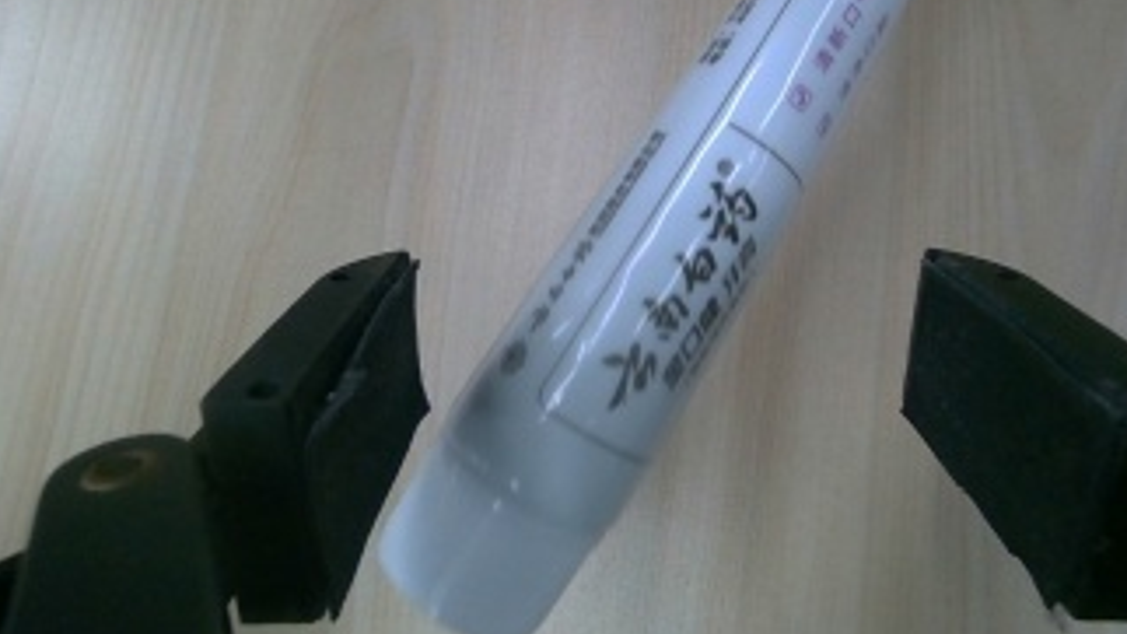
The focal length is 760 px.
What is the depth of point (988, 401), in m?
0.084
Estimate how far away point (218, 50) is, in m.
0.216
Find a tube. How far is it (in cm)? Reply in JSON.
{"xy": [568, 408], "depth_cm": 9.6}
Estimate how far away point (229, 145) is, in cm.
21.0
